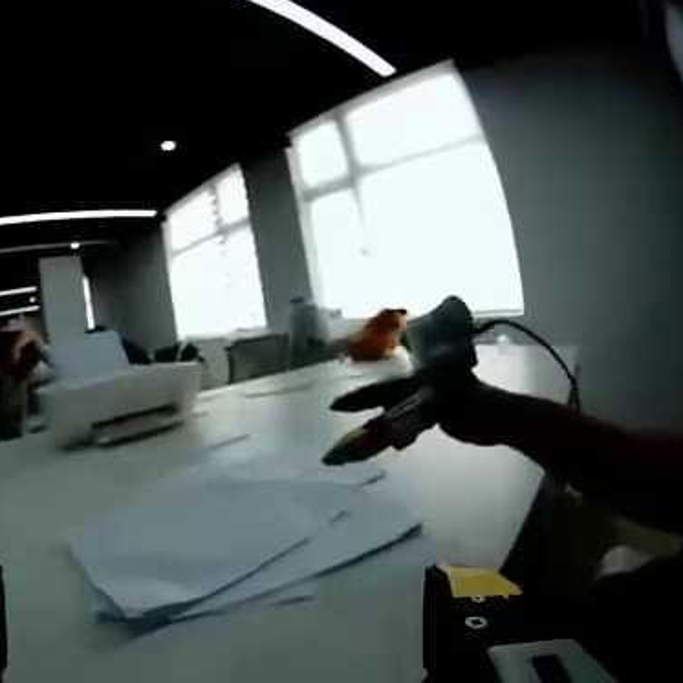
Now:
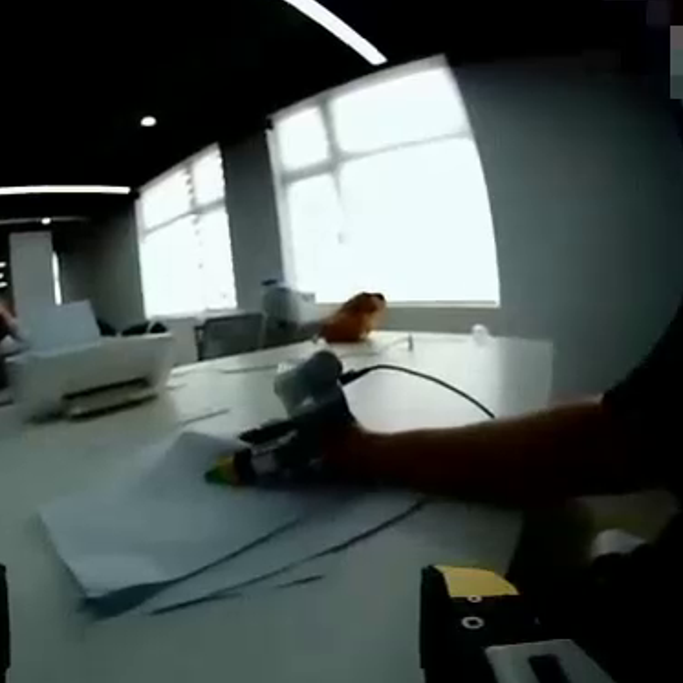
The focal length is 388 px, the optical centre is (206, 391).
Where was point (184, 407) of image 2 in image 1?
[207, 433]
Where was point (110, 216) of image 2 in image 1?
[138, 239]
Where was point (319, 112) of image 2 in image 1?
[336, 126]
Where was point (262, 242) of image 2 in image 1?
[288, 260]
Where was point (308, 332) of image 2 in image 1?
[335, 350]
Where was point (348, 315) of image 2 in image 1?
[373, 333]
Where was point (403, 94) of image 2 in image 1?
[417, 102]
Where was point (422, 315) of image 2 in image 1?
hidden
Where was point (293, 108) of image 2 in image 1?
[311, 124]
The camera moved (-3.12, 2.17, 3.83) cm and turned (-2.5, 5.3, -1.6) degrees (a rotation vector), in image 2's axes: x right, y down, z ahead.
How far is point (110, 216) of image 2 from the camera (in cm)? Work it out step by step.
Match in image 1: (138, 239)
Lens distortion: too large to triangulate
Depth by eye ≈ 518.8 cm
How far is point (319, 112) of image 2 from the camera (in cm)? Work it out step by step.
Match in image 1: (336, 126)
Lens distortion: too large to triangulate
Depth by eye ≈ 233.6 cm
